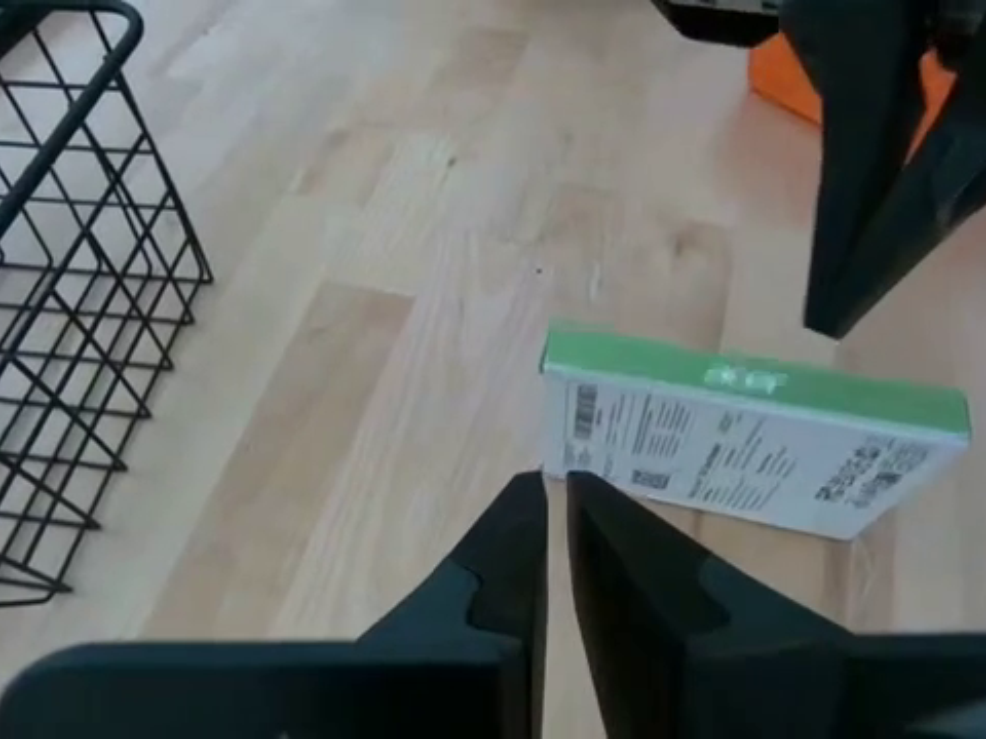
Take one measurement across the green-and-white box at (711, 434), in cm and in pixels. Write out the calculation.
True span ~ 11.4 cm
Endpoints: (545, 407), (940, 472)
Span in pixels = sqrt((940 - 545)**2 + (472 - 407)**2) = 400 px
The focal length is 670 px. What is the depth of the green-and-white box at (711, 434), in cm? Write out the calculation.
Depth = focal length * true span / span in pixels = 670 * 11.4 / 400 = 19.1 cm
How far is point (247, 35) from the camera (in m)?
0.422
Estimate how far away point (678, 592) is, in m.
0.066
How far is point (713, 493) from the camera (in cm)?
23.3
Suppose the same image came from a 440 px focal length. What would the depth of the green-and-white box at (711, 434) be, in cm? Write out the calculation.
Depth = focal length * true span / span in pixels = 440 * 11.4 / 400 = 12.5 cm
